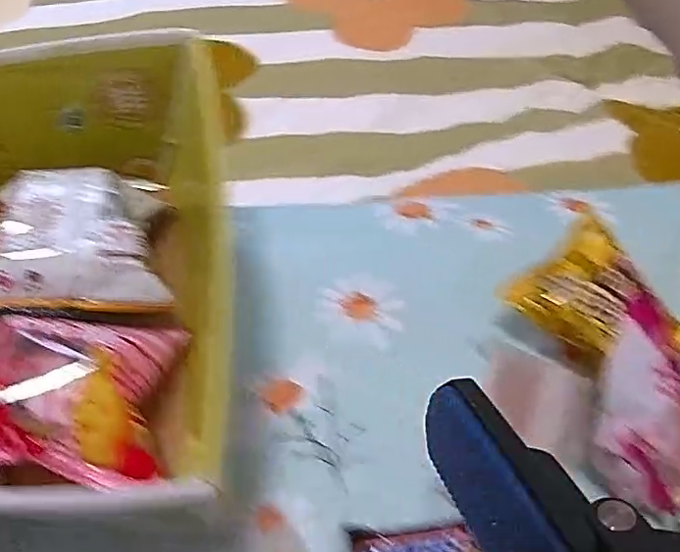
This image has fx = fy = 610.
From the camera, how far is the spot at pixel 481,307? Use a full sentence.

In this image, the depth of the spot at pixel 481,307 is roughly 383 mm.

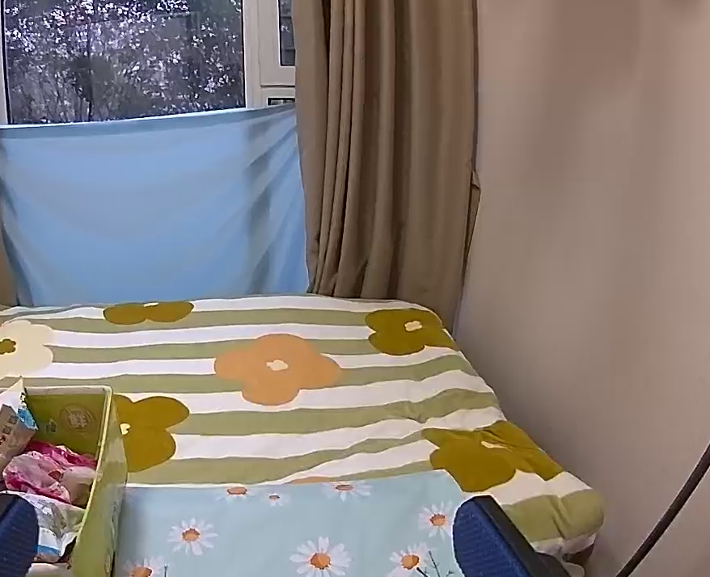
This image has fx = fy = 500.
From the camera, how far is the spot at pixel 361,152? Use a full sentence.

In this image, the depth of the spot at pixel 361,152 is roughly 1472 mm.

